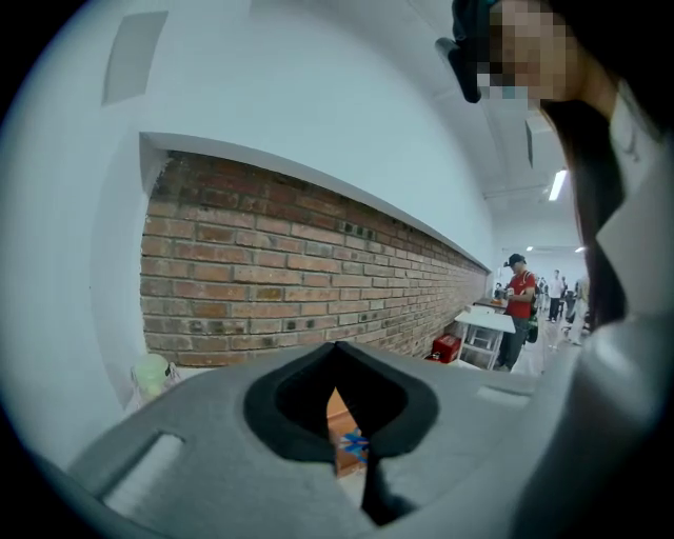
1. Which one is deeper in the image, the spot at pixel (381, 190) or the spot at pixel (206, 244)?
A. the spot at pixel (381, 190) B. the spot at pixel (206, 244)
A
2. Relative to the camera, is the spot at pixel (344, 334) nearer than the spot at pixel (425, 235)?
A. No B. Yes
B
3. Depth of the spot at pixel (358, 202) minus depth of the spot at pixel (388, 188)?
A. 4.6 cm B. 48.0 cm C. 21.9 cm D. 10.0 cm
D
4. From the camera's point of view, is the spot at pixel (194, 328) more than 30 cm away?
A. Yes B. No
A
